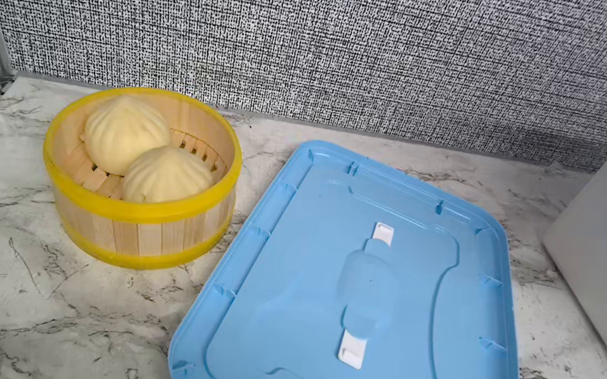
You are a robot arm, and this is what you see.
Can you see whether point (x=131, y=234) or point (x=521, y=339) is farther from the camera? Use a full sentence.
Seen from the camera, of point (x=131, y=234) and point (x=521, y=339) the further one is point (x=521, y=339).
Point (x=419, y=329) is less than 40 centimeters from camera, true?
Yes
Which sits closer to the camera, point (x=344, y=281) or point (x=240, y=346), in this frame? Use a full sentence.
In the comparison between point (x=344, y=281) and point (x=240, y=346), the closer to the camera is point (x=240, y=346).
